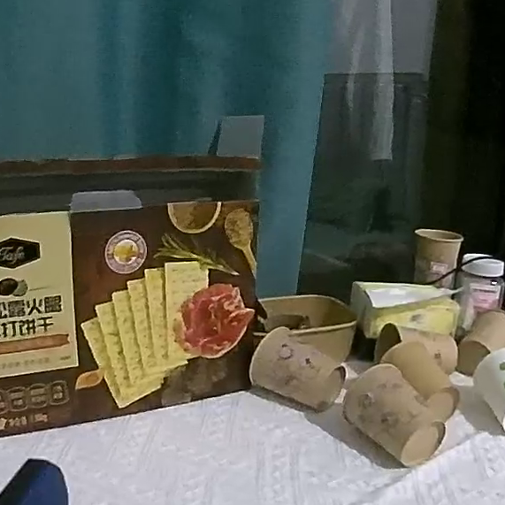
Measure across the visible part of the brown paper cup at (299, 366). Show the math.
True size ≈ 6.2 cm
Edges: (284, 396), (310, 346)
Apparent size = √((310 − 284)² + (396 − 346)²) = 56 px
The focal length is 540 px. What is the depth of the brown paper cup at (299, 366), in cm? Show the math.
Distance from the camera = focal length × true size ÷ apparent size = 540 × 6.2 ÷ 56 = 59.8 cm
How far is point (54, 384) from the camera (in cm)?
49.3
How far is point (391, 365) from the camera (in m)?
0.541
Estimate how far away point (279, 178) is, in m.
0.665
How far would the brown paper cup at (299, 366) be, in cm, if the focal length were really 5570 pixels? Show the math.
Distance from the camera = focal length × true size ÷ apparent size = 5570 × 6.2 ÷ 56 = 616.7 cm
